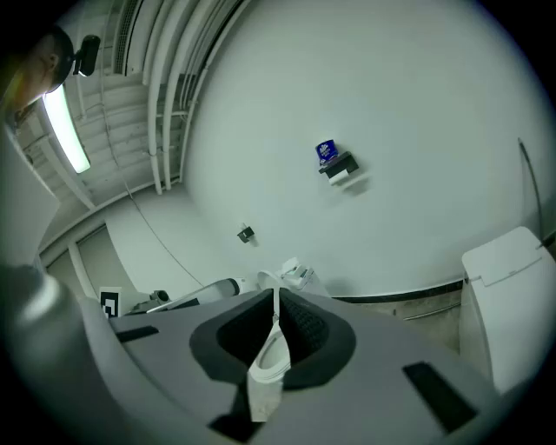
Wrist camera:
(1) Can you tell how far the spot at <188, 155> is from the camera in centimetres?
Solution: 159.6cm, roughly.
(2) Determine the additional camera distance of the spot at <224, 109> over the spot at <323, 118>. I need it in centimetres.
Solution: Estimated 31.7cm.
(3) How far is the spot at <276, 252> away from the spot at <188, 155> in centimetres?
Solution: Around 188.6cm.
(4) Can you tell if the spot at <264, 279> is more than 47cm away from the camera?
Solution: yes
